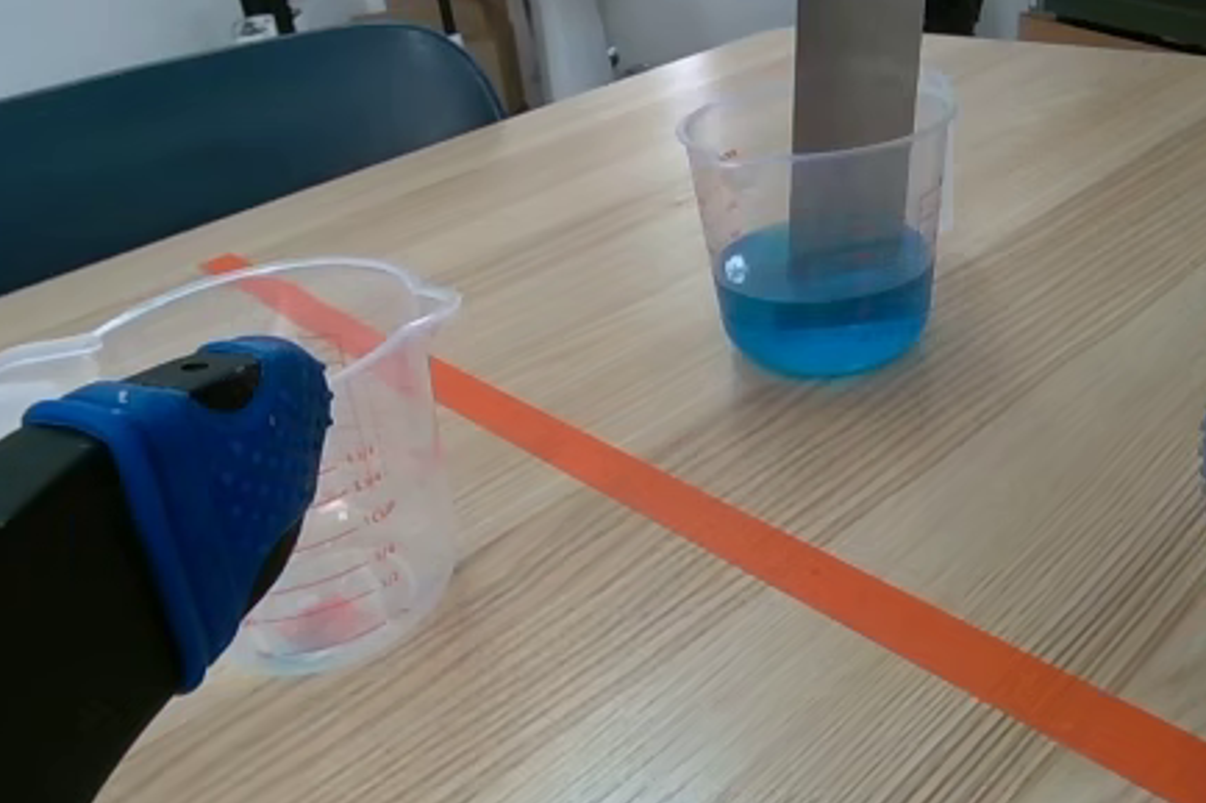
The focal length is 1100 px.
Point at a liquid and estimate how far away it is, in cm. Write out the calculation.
Pixel: (840, 318)
Opposite edges: (719, 298), (930, 307)
Span in the image = sqrt((930 - 719)**2 + (307 - 298)**2) = 211 px
Actual span ~ 7.5 cm
Distance = focal length * actual span / span in the image = 1100 * 7.5 / 211 = 39.1 cm
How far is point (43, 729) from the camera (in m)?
0.074
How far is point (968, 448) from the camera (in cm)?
34.2
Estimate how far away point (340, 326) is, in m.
0.304
